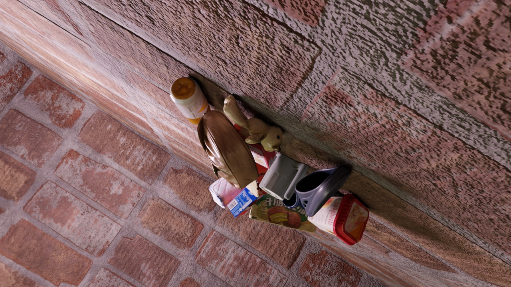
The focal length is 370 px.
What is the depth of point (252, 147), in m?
0.93
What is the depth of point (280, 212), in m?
1.28
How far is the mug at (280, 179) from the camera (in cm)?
98.3
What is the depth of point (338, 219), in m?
0.93
